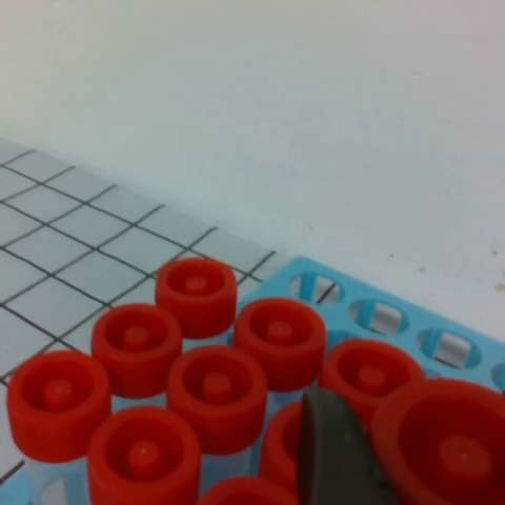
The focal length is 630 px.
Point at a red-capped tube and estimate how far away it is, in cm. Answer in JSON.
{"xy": [143, 462], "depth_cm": 14.9}
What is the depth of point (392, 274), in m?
0.361
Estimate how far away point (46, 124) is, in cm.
50.1
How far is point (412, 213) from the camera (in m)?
0.337
